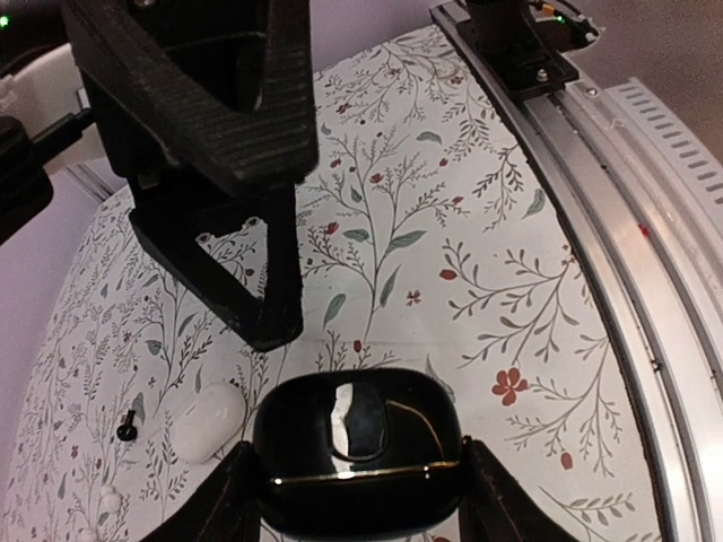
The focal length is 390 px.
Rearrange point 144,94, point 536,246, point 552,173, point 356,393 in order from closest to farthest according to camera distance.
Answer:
point 144,94 < point 356,393 < point 536,246 < point 552,173

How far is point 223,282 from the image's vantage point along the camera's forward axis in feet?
0.367

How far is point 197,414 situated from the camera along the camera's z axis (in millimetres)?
224

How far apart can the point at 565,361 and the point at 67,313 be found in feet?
2.039

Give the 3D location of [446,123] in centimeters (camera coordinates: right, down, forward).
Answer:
(7.7, -12.4, 31.4)

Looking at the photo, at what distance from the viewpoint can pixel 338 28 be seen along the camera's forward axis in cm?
49.1

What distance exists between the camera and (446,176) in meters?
0.279

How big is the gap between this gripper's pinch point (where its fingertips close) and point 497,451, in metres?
0.104

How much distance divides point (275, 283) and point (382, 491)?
0.066 m

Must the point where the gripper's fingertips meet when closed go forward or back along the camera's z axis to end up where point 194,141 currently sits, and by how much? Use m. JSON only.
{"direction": "back", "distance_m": 0.041}

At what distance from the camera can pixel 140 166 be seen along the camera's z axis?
0.115 metres

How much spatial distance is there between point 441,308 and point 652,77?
0.922 feet

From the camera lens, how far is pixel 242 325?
104mm

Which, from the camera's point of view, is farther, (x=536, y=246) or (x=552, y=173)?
(x=552, y=173)

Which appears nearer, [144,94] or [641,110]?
[144,94]

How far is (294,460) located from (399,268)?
18.1 cm

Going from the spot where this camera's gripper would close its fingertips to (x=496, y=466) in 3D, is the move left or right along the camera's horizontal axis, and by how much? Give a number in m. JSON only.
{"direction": "right", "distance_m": 0.032}

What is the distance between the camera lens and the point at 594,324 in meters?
0.174

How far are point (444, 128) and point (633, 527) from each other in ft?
1.024

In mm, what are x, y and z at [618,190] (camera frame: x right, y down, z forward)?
(168, -49, 207)

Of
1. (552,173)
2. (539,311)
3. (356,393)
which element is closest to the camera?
(356,393)

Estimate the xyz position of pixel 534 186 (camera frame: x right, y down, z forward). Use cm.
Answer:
(12.0, -5.3, 23.9)

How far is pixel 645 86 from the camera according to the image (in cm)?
23.8

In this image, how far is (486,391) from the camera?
0.599ft

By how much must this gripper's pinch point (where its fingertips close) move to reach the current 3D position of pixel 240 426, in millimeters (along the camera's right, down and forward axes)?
(-76, 51, 132)

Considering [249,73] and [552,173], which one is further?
[552,173]

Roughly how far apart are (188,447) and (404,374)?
19.6 cm
